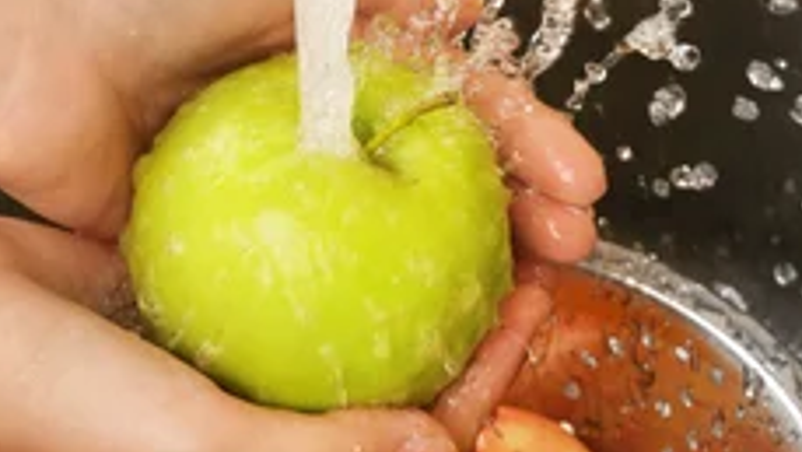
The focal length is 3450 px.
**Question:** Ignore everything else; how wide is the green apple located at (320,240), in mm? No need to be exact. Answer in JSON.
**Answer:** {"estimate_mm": 78}

